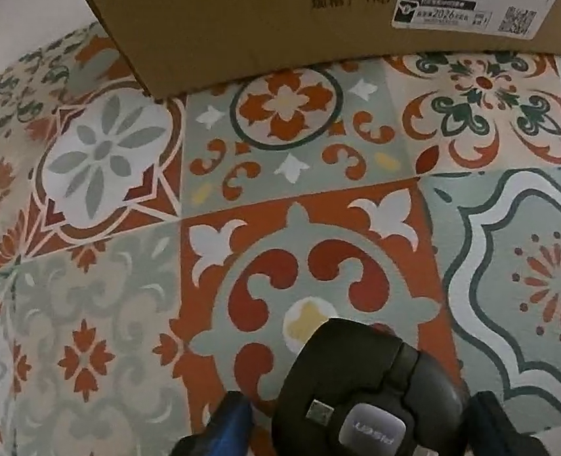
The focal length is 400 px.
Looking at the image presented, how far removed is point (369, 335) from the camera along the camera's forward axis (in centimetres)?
10.3

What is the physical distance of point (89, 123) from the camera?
0.656 feet

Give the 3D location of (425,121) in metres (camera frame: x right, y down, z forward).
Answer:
(0.059, -0.047, 0.159)

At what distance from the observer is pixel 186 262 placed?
0.151 m

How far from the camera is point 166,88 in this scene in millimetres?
186

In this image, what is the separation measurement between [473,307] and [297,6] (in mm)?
136

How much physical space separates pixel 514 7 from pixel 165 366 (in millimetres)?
209

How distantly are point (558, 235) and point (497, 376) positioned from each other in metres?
0.061

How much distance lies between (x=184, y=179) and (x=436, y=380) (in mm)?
125

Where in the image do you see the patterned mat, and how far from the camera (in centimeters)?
(548,270), 12.3 centimeters

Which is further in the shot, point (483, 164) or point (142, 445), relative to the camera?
point (483, 164)

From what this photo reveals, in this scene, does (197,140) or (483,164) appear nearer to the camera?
(483,164)

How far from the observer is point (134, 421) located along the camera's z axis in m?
0.129

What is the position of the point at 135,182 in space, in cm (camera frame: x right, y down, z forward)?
(-6.5, -2.2, 17.3)

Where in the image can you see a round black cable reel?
(367,428)

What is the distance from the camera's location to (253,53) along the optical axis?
173 millimetres

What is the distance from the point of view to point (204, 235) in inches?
6.07

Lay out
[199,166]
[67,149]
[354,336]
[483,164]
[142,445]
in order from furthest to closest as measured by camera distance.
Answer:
[67,149] → [199,166] → [483,164] → [142,445] → [354,336]

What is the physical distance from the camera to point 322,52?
0.573 feet
